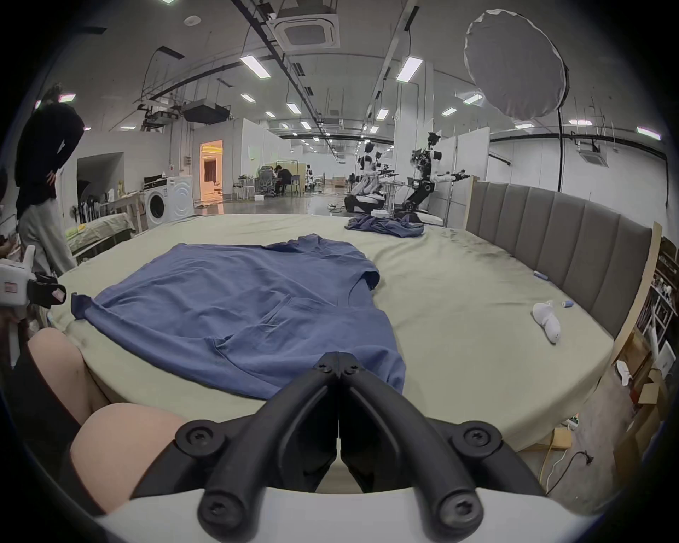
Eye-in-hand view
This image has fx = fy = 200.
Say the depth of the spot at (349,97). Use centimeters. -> It's roughly 589.1 cm from the lens.
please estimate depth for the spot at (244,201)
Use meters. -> 5.593 m.
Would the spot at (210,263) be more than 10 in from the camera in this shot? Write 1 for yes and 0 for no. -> 1
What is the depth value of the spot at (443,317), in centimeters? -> Around 32.3 cm.
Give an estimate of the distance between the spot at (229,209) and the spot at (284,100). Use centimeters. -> It comes to 490.9 cm.
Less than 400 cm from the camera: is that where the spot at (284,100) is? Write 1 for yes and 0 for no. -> 0
